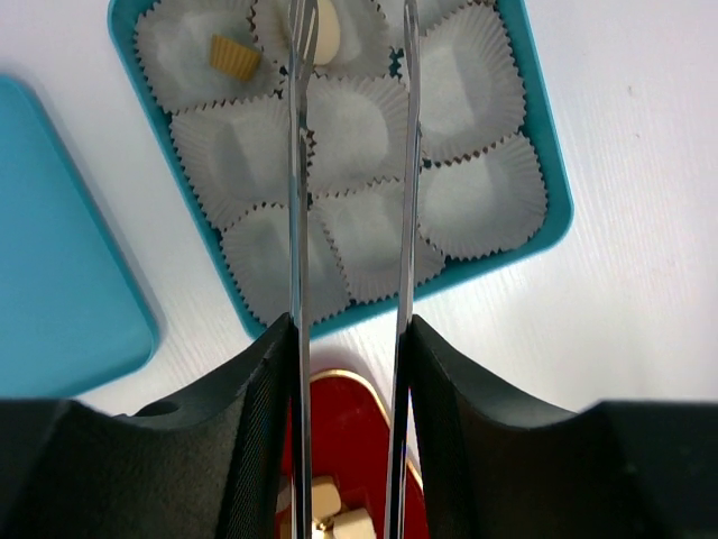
the on-screen vertical direction for getting the white paper cups to the teal box at pixel [550, 168] is down
With the camera unmoved, the horizontal direction the teal box at pixel [550, 168] must move in to be centred is left.
From the white paper cups, the jaws are off to the left as seen in the photo.
